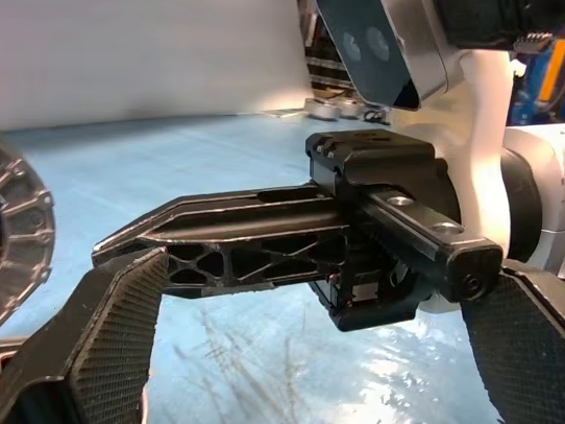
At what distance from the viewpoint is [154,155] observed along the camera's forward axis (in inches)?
22.35

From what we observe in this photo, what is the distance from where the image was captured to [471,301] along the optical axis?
87 mm

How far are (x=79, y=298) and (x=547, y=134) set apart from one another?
0.465 ft

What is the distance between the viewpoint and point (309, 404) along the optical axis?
0.207 metres

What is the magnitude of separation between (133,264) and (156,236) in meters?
0.025

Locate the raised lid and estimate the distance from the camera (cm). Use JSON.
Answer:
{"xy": [1, 235], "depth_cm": 16.3}

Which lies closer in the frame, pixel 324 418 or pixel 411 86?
pixel 411 86

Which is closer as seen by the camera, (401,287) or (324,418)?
(401,287)

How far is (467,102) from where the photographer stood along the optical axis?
116 millimetres

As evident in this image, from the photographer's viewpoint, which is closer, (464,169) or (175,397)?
(464,169)

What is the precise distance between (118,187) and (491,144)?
0.397 m

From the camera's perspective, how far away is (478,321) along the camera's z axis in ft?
0.284

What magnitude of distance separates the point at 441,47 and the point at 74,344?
10.5 centimetres

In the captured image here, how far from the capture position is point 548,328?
6.9cm

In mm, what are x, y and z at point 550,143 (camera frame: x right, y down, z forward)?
(83, -21, 128)

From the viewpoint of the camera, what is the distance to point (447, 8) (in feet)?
0.327

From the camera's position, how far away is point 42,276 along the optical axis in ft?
0.578

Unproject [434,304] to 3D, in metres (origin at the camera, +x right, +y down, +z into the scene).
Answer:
(0.045, 0.027, 0.120)
